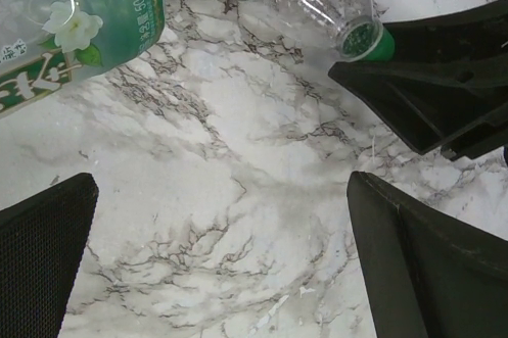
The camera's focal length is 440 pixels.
Looking down the gripper's axis, the fingertips are behind the marble by 0.03m.
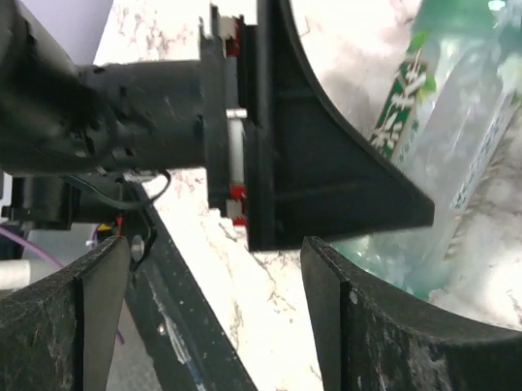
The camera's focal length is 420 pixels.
Looking down the gripper's axis, the fingertips are behind the bottle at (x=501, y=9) by 0.07m.
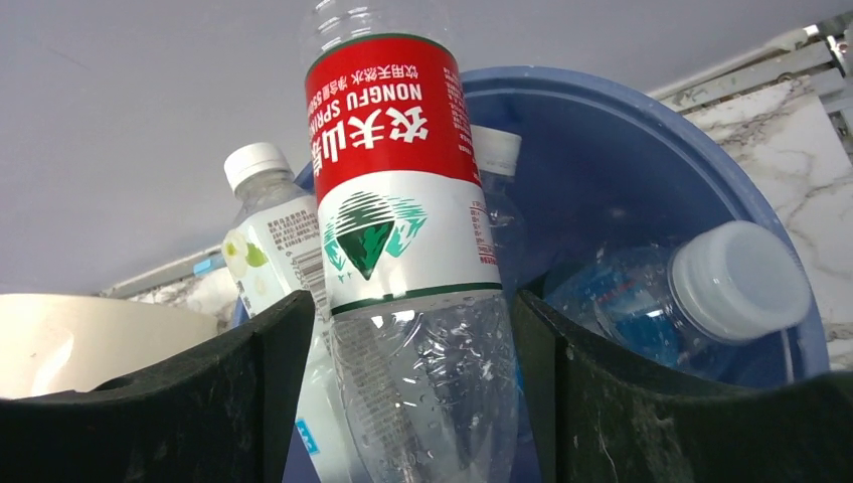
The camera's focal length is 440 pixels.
Looking down the gripper's axis, the fingertips are behind the barcode by 0.03m.
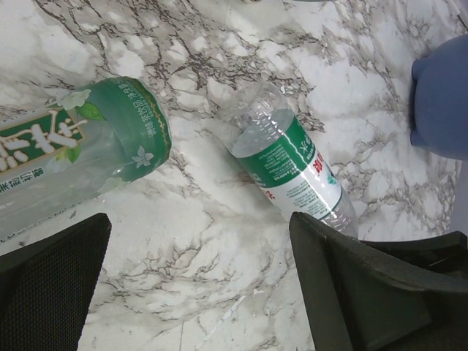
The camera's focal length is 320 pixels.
Looking down the gripper's axis, the fingertips are behind the marble by 0.03m.
